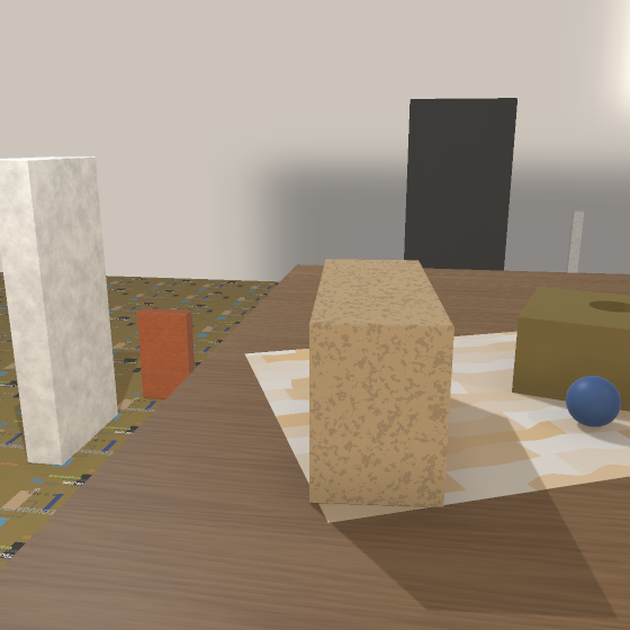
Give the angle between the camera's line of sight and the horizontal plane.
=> 15 deg
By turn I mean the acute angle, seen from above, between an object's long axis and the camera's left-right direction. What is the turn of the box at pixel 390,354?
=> 86 deg
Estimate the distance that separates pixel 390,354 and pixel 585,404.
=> 205 mm
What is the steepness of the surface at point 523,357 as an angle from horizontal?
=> 90 deg
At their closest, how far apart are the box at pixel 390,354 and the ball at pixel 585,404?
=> 112 mm
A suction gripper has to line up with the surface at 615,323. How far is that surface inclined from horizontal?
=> 2 deg
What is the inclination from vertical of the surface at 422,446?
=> 0 deg
